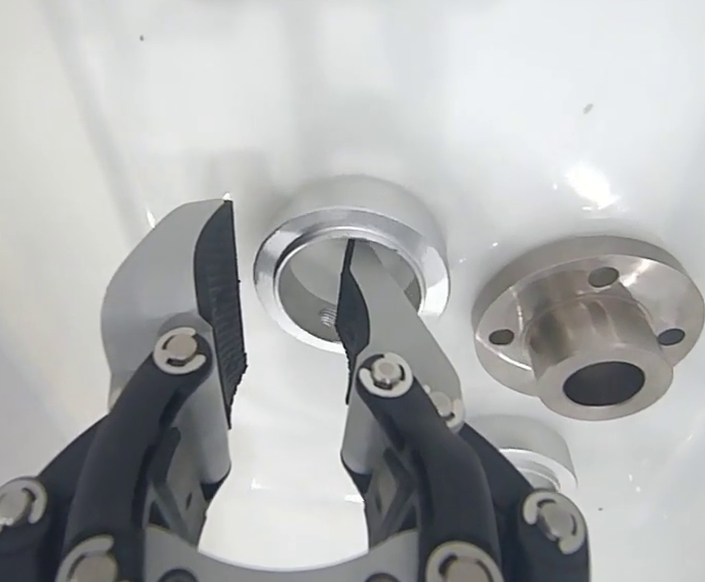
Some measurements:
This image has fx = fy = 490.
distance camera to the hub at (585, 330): 123 mm
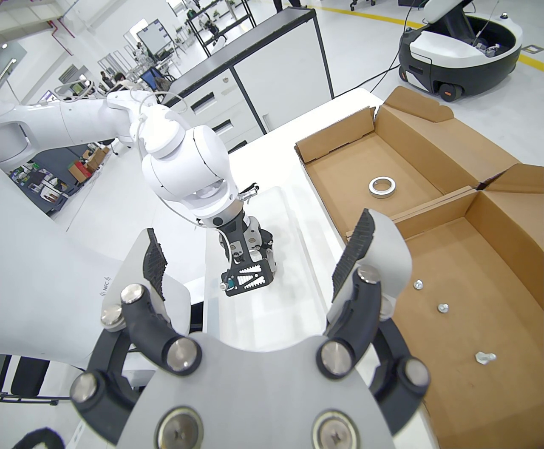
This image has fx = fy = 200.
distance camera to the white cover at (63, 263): 335 mm
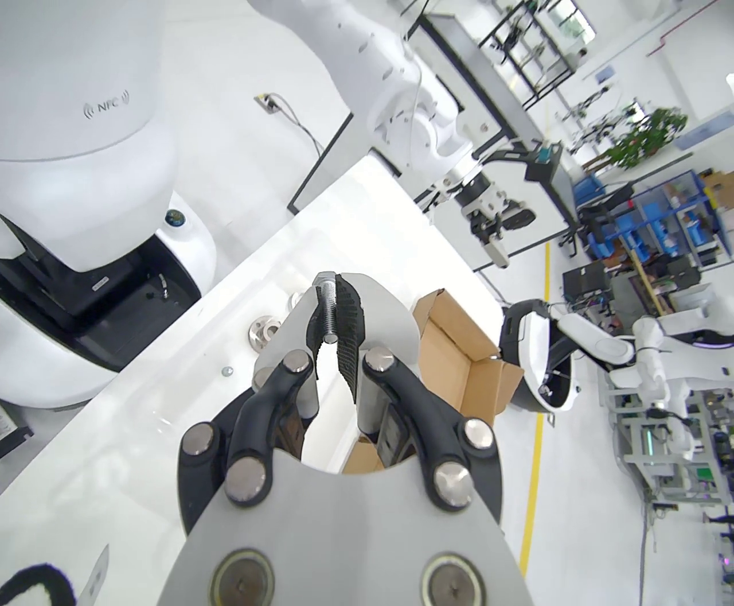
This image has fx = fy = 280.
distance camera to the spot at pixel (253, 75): 1514 mm
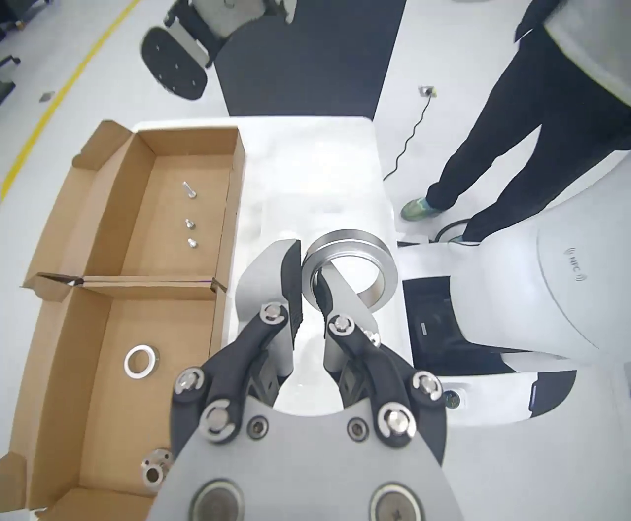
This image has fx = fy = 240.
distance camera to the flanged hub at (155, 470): 303 mm
